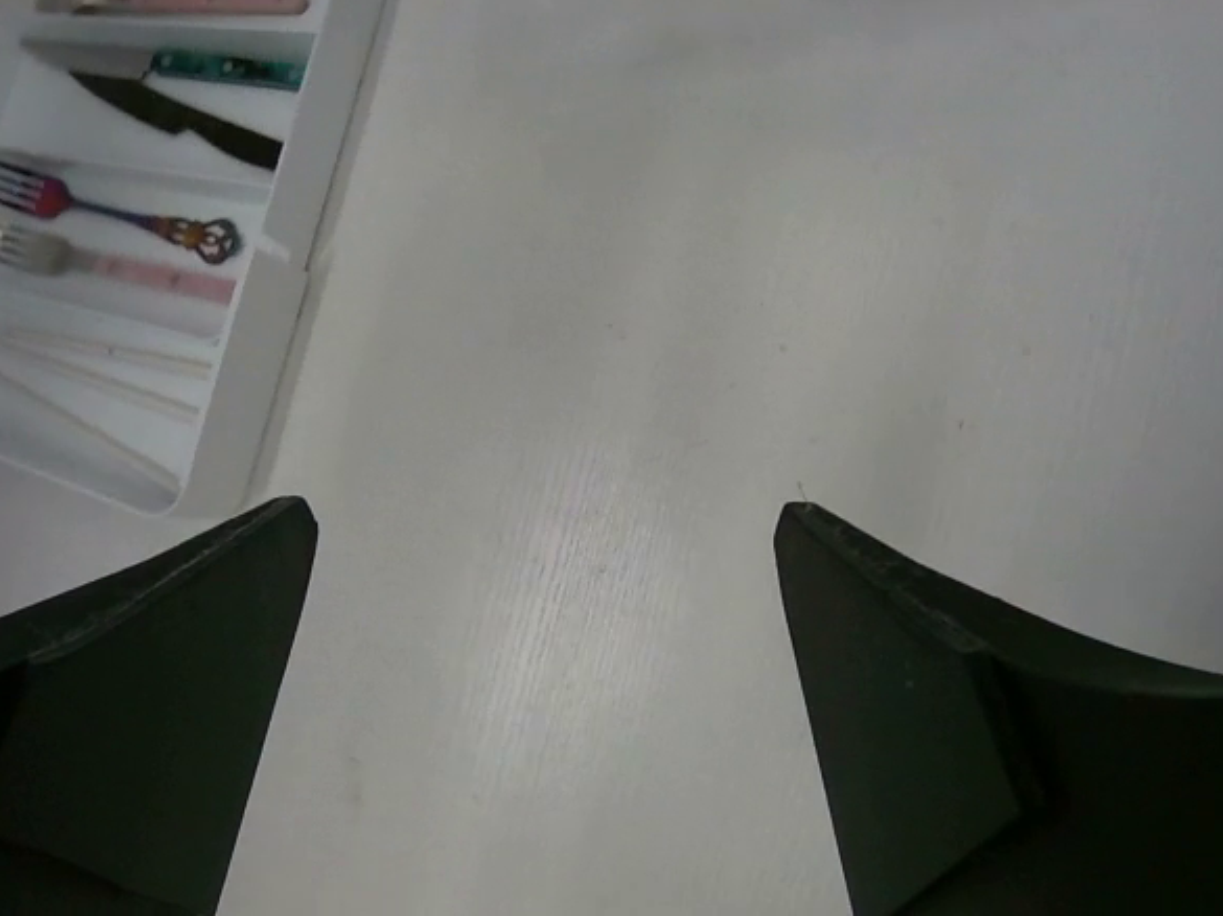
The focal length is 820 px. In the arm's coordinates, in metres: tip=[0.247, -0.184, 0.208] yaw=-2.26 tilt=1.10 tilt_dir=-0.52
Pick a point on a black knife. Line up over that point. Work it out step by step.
Black knife: at (141, 101)
Where the gripper would land: (710, 556)
Error right in the image: about -0.314 m
Error up in the image: about 0.256 m
Image right, in the arm's axes = (cos(yaw), sin(yaw)) = (cos(-2.26), sin(-2.26)) = (-0.636, -0.772)
Image up, in the arm's axes = (-sin(yaw), cos(yaw)) = (0.772, -0.636)
Move = error right * image right + error up * image up = -0.314 * (-0.636, -0.772) + 0.256 * (0.772, -0.636) = (0.397, 0.080) m
New position = tip + move = (0.247, -0.184) + (0.397, 0.080) = (0.644, -0.104) m
Length of the move = sqrt(0.397^2 + 0.080^2) = 0.405 m
Lined up before moving (within 0.02 m)? 0.405 >= 0.02, so no
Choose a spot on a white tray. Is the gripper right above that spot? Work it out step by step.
White tray: at (47, 415)
Where the gripper would land: (710, 556)
Error right in the image: about -0.374 m
Error up in the image: about 0.079 m
Image right, in the arm's axes = (cos(yaw), sin(yaw)) = (cos(-2.26), sin(-2.26)) = (-0.636, -0.772)
Image up, in the arm's axes = (-sin(yaw), cos(yaw)) = (0.772, -0.636)
Move = error right * image right + error up * image up = -0.374 * (-0.636, -0.772) + 0.079 * (0.772, -0.636) = (0.299, 0.238) m
New position = tip + move = (0.247, -0.184) + (0.299, 0.238) = (0.546, 0.054) m
Length of the move = sqrt(0.299^2 + 0.238^2) = 0.382 m
Lined up (within 0.02 m)? 0.382 >= 0.02, so no
